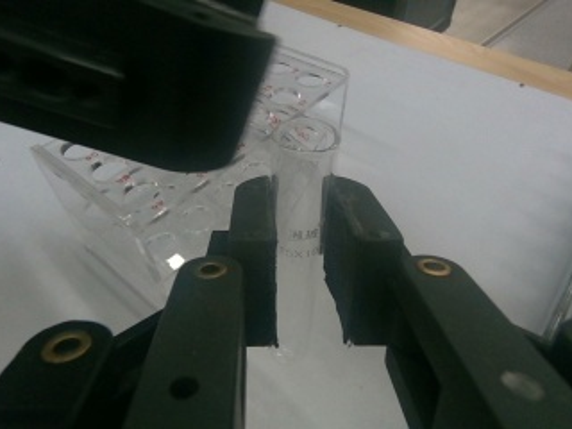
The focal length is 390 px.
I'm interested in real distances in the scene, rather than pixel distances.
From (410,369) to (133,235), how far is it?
0.373ft

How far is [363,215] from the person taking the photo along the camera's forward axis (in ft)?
0.273

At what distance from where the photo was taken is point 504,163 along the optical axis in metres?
0.282

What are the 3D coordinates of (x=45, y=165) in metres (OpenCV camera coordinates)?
(-0.112, -0.023, 0.176)

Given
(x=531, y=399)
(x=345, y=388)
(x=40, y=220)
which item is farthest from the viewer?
(x=40, y=220)

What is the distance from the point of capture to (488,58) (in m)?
0.431

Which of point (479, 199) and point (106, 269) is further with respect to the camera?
point (479, 199)

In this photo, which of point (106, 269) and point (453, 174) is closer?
point (106, 269)

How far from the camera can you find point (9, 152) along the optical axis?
0.285 meters

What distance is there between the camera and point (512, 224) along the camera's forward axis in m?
0.244

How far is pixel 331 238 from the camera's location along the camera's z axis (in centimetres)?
9.1

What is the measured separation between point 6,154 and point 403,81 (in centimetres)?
33.6

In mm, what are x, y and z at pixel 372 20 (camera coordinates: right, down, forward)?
(110, -248, 498)

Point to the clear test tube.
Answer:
[299, 222]

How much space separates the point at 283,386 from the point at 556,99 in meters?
0.336

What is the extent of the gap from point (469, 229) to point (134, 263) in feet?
0.651

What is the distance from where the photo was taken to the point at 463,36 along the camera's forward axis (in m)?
2.043

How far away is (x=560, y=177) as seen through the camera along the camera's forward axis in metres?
0.273
